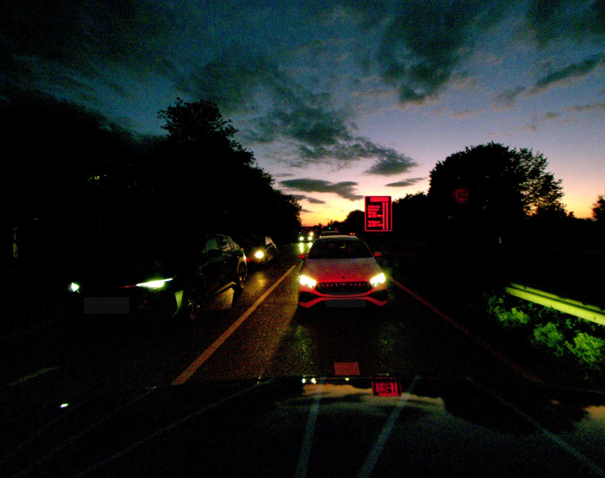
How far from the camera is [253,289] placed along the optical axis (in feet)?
28.9

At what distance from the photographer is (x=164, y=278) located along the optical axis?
489cm

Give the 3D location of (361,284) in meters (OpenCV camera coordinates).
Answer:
(1.07, 0.81, 5.01)

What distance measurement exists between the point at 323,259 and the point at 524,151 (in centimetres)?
3146

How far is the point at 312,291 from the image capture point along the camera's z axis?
512 cm

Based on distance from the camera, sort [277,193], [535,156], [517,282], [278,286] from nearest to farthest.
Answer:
[517,282] → [278,286] → [535,156] → [277,193]

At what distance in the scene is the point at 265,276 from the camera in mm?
11185

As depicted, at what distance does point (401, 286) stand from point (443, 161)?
34207 mm

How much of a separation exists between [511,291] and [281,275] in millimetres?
8116

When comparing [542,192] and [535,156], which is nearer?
[542,192]

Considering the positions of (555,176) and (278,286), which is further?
(555,176)

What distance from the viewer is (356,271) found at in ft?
18.3

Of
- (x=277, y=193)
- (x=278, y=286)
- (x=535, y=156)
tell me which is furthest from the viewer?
(x=277, y=193)

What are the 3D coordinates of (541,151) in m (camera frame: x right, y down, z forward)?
(24.32, -8.94, 26.75)

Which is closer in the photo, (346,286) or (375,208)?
(346,286)

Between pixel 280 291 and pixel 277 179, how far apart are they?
56.1m

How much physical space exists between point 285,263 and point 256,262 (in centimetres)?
304

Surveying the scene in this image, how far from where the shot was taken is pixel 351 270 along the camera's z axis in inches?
224

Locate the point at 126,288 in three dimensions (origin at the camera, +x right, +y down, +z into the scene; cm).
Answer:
(-263, 75, 448)

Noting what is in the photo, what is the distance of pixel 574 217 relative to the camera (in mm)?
55189

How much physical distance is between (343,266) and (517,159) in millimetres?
31070

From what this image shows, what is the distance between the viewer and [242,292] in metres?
7.95

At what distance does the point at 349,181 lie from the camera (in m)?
25.6
